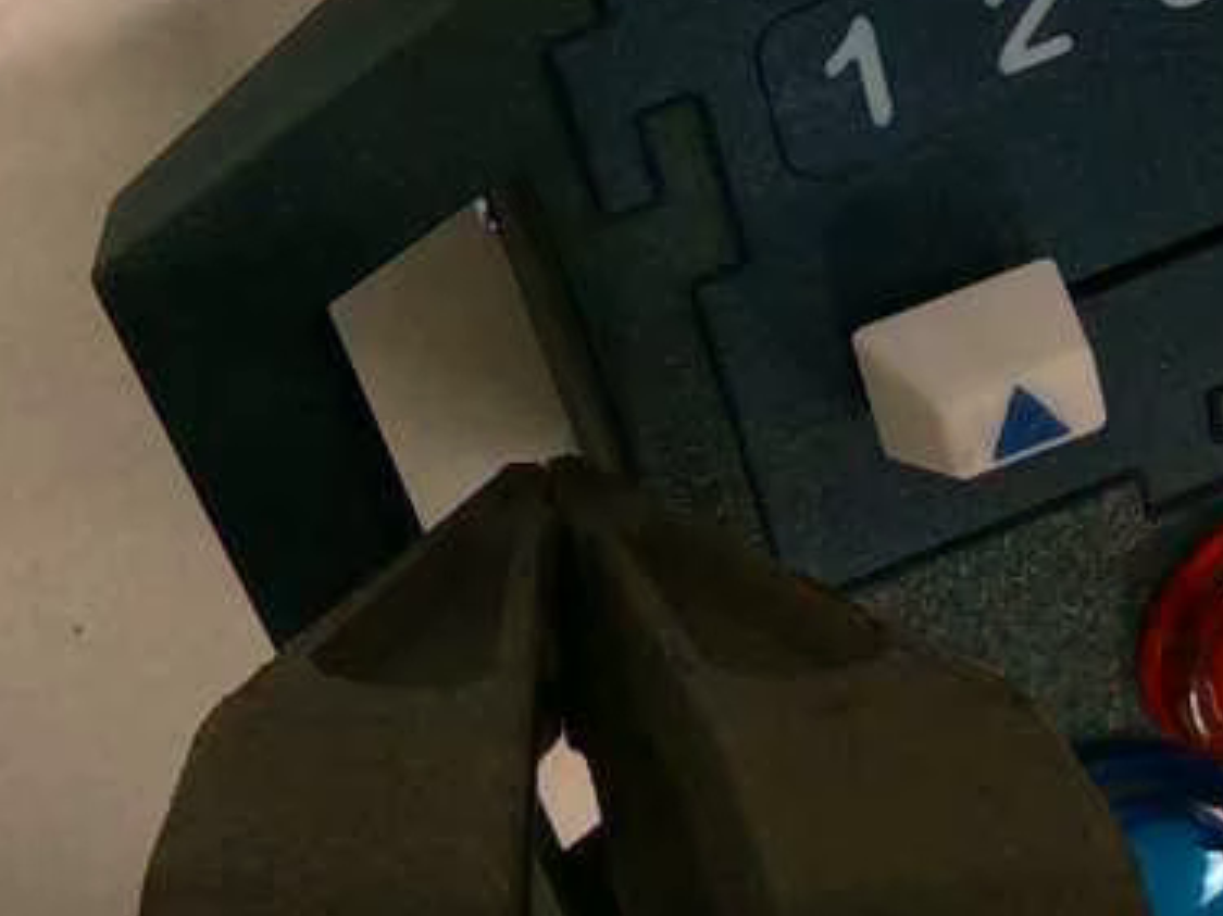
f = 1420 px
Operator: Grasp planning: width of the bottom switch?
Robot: roughly 0.018 m
